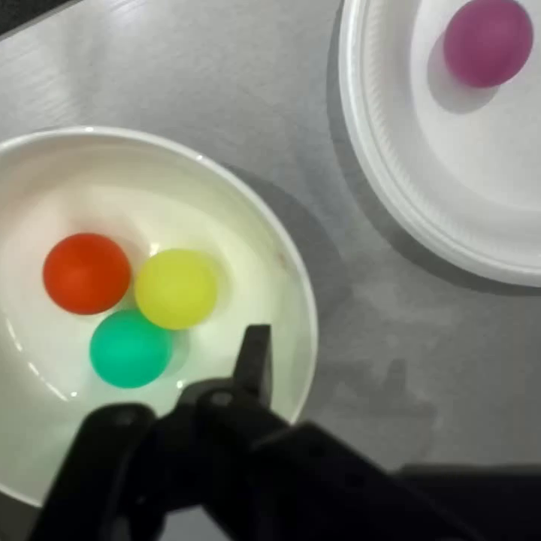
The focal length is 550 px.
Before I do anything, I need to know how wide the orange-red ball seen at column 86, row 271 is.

39 millimetres, roughly.

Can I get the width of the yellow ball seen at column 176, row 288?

Close to 39 millimetres.

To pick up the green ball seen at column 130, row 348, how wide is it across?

I'd say 39 millimetres.

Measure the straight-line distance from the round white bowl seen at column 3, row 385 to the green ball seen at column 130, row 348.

It's about 67 millimetres.

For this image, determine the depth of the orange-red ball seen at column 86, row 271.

260 millimetres from the camera.

